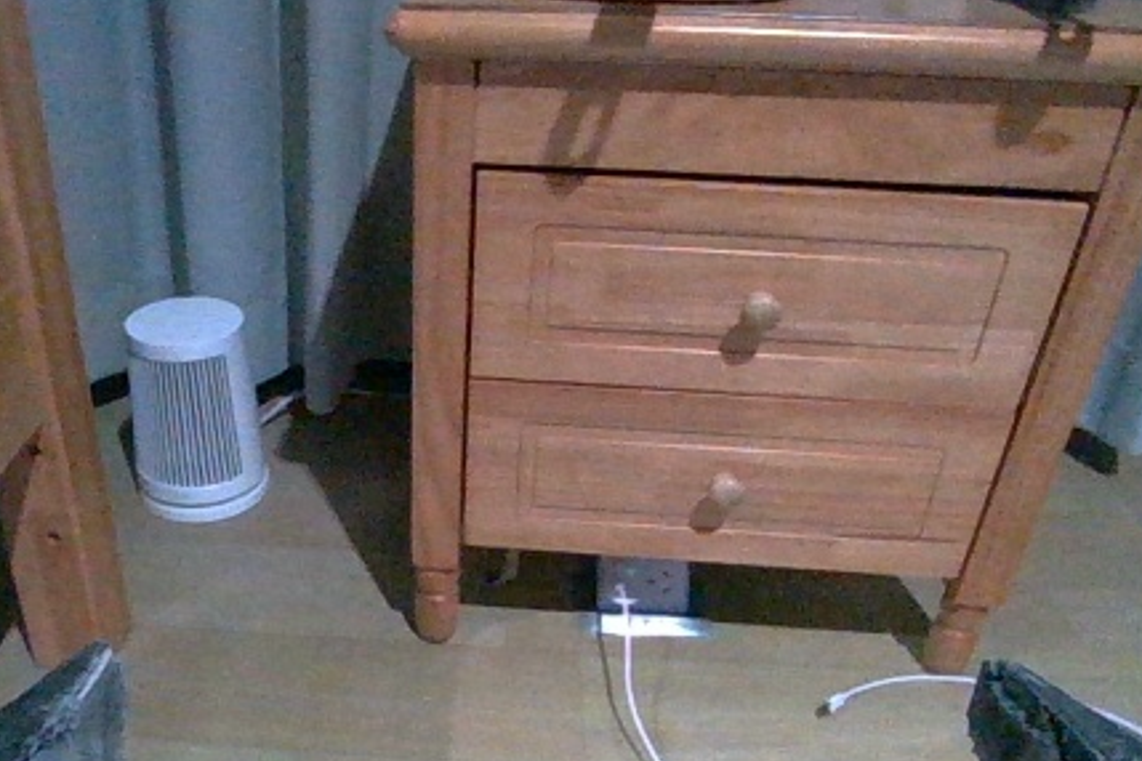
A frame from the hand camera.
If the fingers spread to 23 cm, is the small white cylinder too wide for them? No
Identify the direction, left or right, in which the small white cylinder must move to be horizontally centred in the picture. Right
